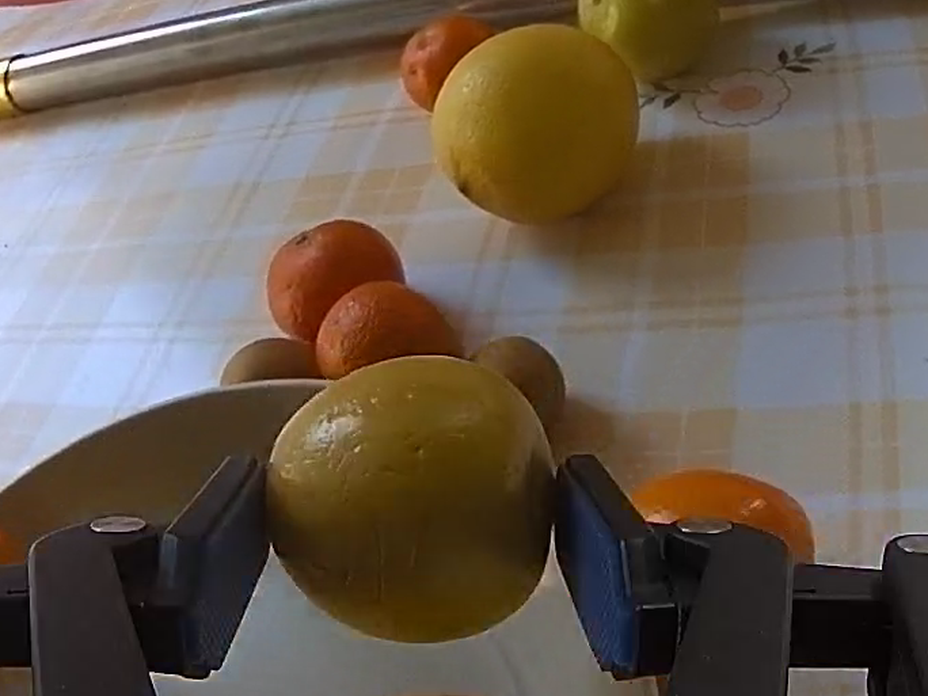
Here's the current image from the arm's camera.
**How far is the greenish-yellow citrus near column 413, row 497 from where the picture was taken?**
11.8 centimetres

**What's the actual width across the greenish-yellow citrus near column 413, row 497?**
3.6 centimetres

